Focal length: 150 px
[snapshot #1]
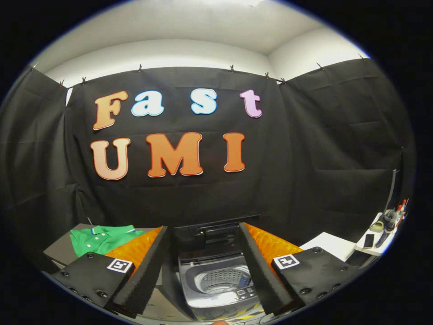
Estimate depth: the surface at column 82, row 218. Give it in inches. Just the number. 27.8
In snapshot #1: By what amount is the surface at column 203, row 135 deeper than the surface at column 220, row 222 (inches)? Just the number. 18.7
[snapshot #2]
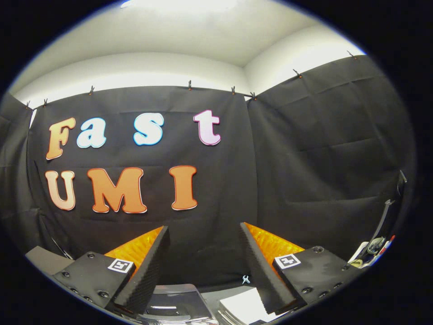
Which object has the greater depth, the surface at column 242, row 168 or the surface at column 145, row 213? surface at column 242, row 168
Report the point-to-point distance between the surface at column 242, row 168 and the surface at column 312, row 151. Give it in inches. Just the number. 20.4
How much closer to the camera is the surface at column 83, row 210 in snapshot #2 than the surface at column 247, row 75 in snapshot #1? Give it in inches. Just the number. 21.1
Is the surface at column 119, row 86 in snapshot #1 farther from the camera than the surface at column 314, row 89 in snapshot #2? Yes
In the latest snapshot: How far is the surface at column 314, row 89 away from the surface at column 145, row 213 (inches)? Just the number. 57.0
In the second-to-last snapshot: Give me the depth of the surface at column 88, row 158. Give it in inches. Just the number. 31.2
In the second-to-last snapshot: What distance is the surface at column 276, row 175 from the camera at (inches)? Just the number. 46.2
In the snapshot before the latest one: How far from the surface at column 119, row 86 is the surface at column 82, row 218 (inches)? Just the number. 49.7
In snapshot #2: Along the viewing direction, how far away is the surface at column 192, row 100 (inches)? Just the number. 41.1
